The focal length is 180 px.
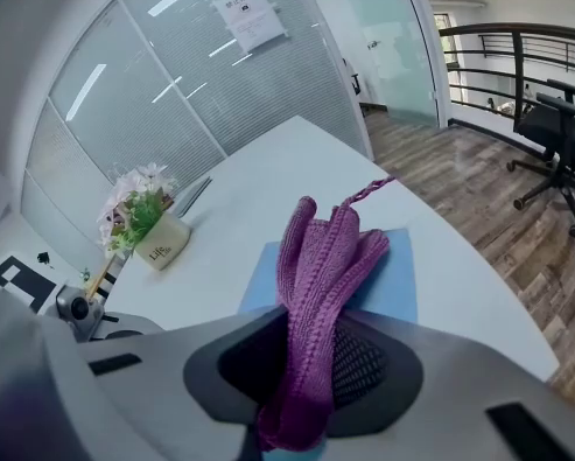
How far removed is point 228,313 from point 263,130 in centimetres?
139.6

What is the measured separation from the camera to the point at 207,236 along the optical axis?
1.103ft

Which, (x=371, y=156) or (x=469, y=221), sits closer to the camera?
(x=469, y=221)

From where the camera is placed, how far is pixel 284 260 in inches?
4.48

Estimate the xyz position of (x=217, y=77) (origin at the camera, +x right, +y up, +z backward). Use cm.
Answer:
(-53.1, 107.9, -98.4)

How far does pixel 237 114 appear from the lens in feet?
3.840

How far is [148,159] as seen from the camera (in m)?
1.258

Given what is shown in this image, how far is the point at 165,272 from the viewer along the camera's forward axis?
342mm

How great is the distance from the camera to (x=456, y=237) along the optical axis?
98 mm

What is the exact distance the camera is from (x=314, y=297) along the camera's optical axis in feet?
0.306

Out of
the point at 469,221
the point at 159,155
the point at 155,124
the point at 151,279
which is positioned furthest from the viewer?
the point at 159,155

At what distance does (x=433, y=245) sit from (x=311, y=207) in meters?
0.097

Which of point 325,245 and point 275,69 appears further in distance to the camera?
point 275,69

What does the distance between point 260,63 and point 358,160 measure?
4.380ft

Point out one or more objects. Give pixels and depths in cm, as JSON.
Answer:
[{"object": "notebook", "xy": [395, 278], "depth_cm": 10.2}, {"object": "cloth", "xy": [325, 269], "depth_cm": 9.7}]

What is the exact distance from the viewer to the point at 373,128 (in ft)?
6.404

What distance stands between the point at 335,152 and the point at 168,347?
0.322m

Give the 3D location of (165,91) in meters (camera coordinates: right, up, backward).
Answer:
(-0.942, 1.006, -0.969)
